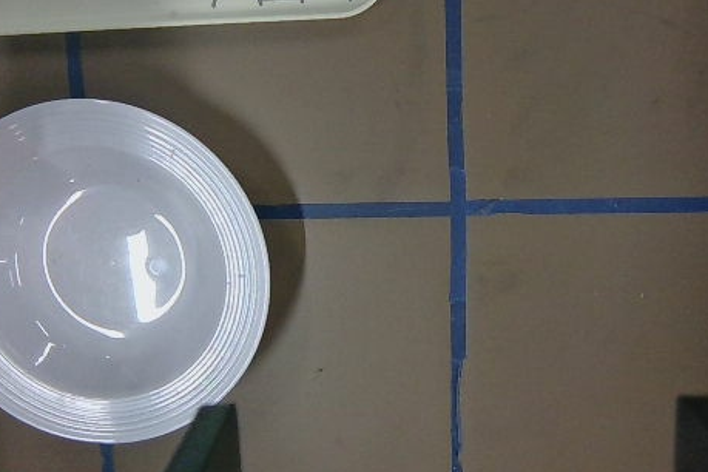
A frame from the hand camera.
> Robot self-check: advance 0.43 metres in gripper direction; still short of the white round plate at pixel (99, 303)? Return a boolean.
false
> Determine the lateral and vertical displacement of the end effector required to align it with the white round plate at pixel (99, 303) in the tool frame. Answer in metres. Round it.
left: 0.21 metres, down: 0.07 metres
